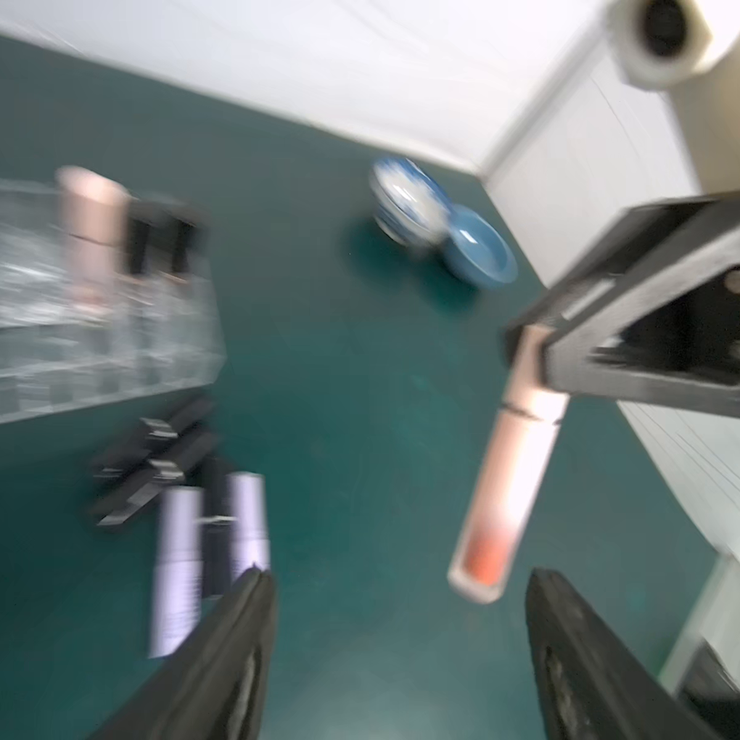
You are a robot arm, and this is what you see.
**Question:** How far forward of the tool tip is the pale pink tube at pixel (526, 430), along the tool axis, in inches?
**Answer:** Roughly 1.9 inches

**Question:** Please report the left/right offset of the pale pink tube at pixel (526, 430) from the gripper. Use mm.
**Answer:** Right by 40 millimeters

